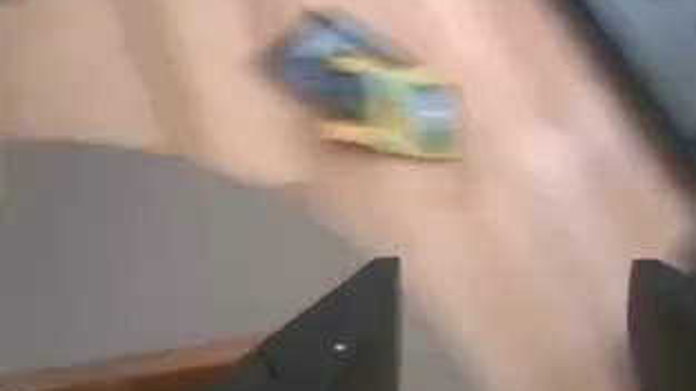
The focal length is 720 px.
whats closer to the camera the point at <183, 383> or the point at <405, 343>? the point at <183, 383>
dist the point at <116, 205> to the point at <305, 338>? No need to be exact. 290 millimetres
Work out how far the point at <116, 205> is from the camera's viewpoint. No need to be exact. 350 millimetres
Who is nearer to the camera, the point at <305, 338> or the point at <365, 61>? the point at <305, 338>
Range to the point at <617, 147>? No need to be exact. 467 millimetres
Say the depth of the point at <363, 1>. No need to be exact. 491 millimetres
